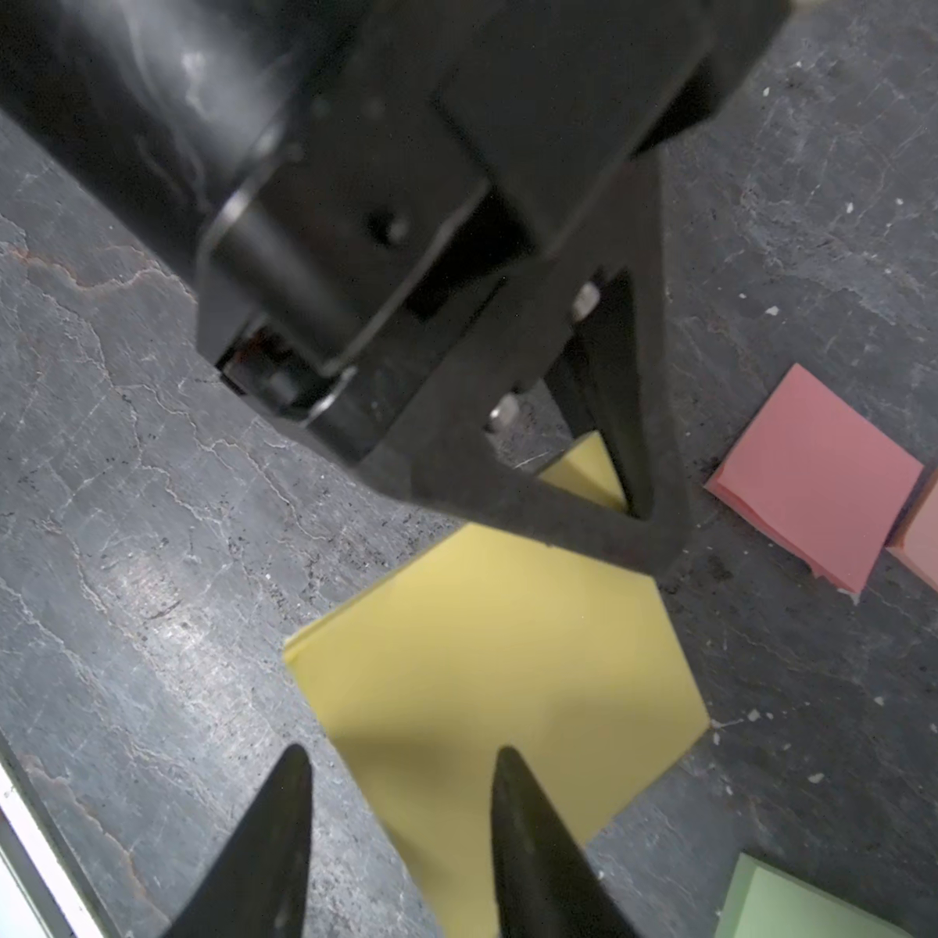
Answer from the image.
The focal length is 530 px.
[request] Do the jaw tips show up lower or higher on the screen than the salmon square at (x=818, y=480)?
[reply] In the picture, the jaw tips appear lower than the salmon square at (x=818, y=480).
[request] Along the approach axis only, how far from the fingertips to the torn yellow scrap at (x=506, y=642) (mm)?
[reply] Around 19 mm to go.
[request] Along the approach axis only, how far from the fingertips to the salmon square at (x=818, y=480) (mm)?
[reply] Around 163 mm to go.
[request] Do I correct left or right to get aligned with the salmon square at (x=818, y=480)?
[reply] Looks like right.
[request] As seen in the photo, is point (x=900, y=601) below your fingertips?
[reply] No.
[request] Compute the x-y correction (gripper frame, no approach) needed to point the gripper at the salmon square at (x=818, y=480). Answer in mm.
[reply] Go 196 mm right and 29 mm down.
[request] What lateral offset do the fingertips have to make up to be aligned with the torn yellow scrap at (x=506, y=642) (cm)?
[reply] Just about 1.9 cm right.
